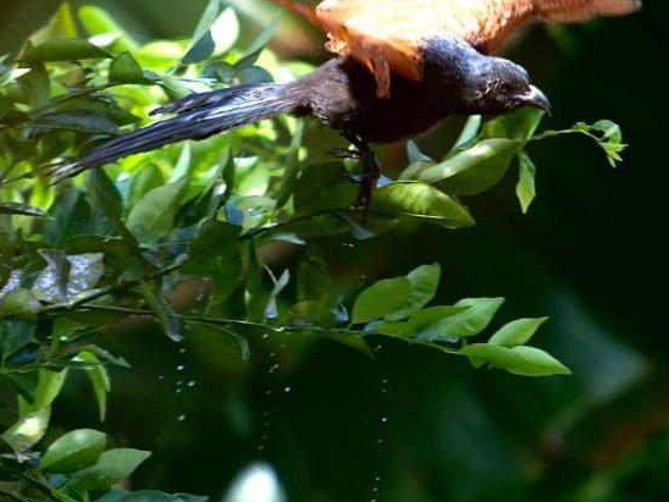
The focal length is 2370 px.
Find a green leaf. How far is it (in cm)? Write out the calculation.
Position in the image: (471, 167)
Edges: (415, 180), (521, 147)
Size in pixels = √((521 - 415)² + (180 - 147)²) = 111 px
True size ≈ 6.3 cm
Distance = focal length · true size / size in pixels = 2370 · 6.3 / 111 = 134.5 cm
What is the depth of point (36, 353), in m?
1.31
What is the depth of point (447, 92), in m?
1.60
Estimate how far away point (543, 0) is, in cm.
169.0
